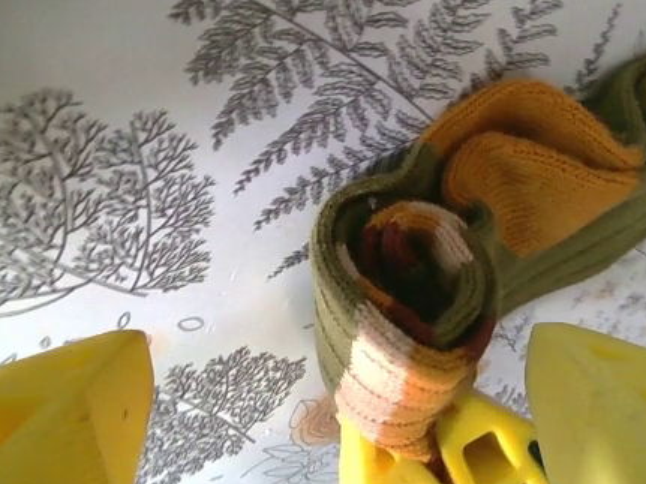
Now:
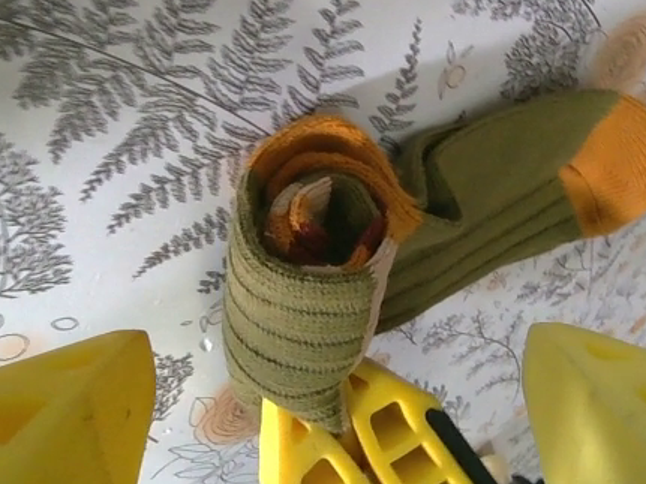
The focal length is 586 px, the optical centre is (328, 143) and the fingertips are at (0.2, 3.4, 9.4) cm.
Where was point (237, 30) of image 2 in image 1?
[436, 4]
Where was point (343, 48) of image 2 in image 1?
[537, 32]
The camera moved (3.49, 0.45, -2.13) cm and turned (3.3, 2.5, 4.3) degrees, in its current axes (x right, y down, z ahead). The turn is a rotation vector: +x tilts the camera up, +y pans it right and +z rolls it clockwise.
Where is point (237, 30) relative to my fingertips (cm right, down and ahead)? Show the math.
In image 1: (436, 4)
Lens distortion: small
With the camera's turn undone = (436, 4) rotated by (-3.3, -2.5, -4.3) degrees = (399, 33)
Shift in x = 399 - 237 = 162 px
Pixels from centre = 399 - 328 = 71 px
Depth = (focal length * move right - pixels from centre * move ahead) / shift = (586 * 3.49 - 71 * (-2.13)) / 162 = (2045.14 - (-151.23)) / 162 = 2196.37 / 162 = 13.6 cm
Right of the camera = (x - centre x) * depth / focal length = (237 - 328) * 13.6 / 586 = -2.1 cm
Down from the camera = (y - centre y) * depth / focal length = (30 - 143) * 13.6 / 586 = -2.6 cm
Offset = (right, down, depth) - fingertips = (-2.1, -2.6, 13.6) - (0.2, 3.4, 9.4) = (-2.3, -6.0, 4.2) cm
Would the fingertips close on that exact spot? no
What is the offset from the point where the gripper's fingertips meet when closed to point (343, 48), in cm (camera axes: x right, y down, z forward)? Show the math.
In image 1: (537, 32)
Lens distortion: small
With the camera's turn undone = (537, 32) rotated by (-3.3, -2.5, -4.3) degrees = (499, 54)
Shift in x = 499 - 343 = 156 px
Pixels from centre = 499 - 328 = 171 px
Depth = (focal length * move right - pixels from centre * move ahead) / shift = (586 * 3.49 - 171 * (-2.13)) / 156 = (2045.14 - (-364.23)) / 156 = 2409.37 / 156 = 15.4 cm
Right of the camera = (x - centre x) * depth / focal length = (343 - 328) * 15.4 / 586 = 0.4 cm
Down from the camera = (y - centre y) * depth / focal length = (48 - 143) * 15.4 / 586 = -2.5 cm
Offset = (right, down, depth) - fingertips = (0.4, -2.5, 15.4) - (0.2, 3.4, 9.4) = (0.2, -5.9, 6.0) cm
Would the fingertips close on that exact spot? no
